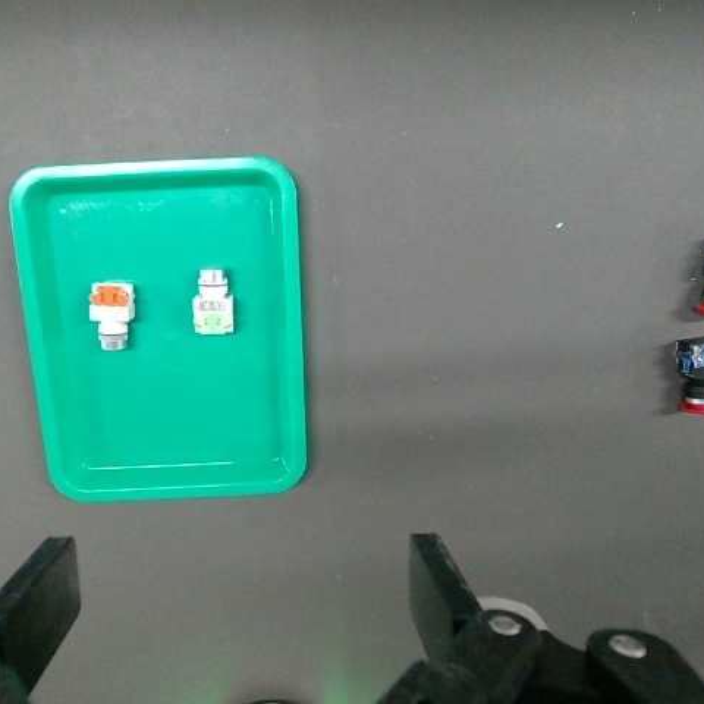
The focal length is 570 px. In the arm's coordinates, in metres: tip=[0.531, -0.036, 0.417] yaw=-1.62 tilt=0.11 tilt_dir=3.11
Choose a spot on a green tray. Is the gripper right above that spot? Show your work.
Green tray: pixel (184, 414)
Where the gripper would land: (270, 339)
Gap right in the picture ~ -0.092 m
Gap up in the picture ~ -0.078 m
Picture right, in the arm's axes = (cos(yaw), sin(yaw)) = (cos(-1.62), sin(-1.62)) = (-0.049, -0.999)
Picture up, in the arm's axes = (-sin(yaw), cos(yaw)) = (0.999, -0.049)
Move = gap right * picture right + gap up * picture up = -0.092 * (-0.049, -0.999) + (-0.078) * (0.999, -0.049) = (-0.073, 0.096) m
New position = tip + move = (0.531, -0.036) + (-0.073, 0.096) = (0.458, 0.060) m
Length of the move = sqrt((-0.073)**2 + 0.096**2) = 0.121 m
Lined up (within 0.02 m)? 0.121 >= 0.02, so no
